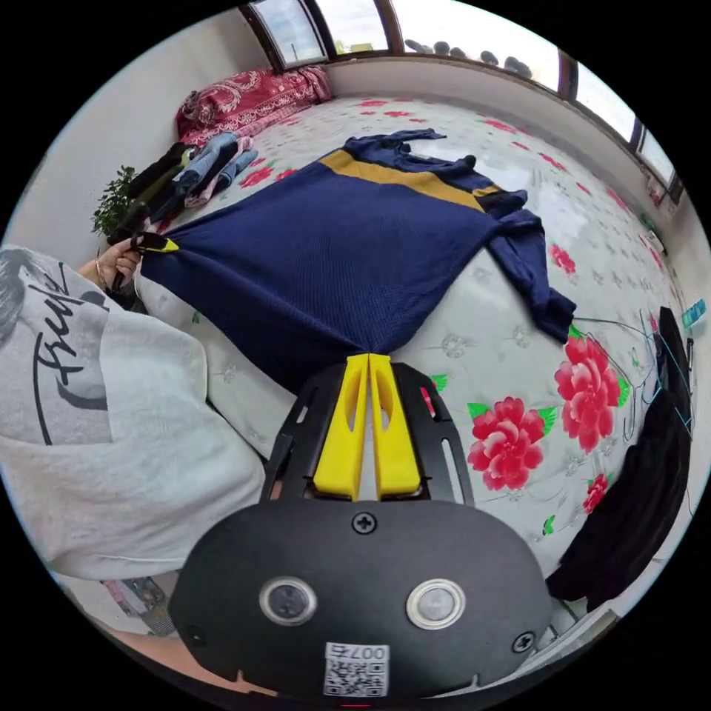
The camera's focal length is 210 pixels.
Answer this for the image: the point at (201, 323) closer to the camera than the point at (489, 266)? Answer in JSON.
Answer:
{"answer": false}
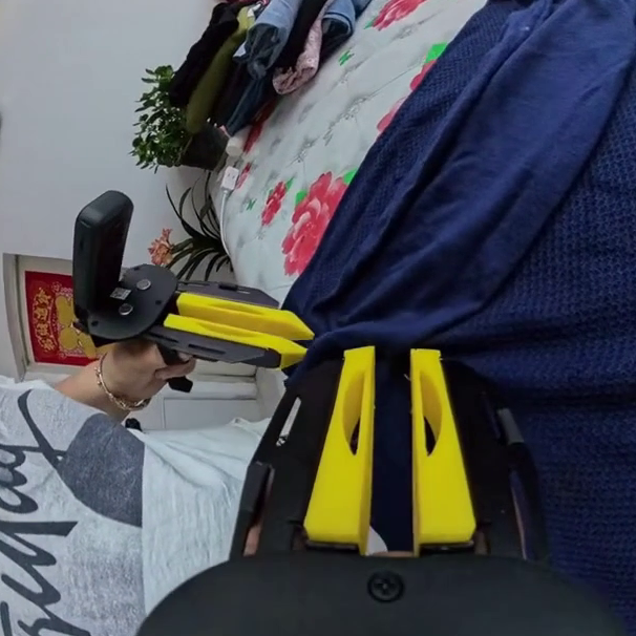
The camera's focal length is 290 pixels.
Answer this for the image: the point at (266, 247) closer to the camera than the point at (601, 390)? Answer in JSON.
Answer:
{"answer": false}
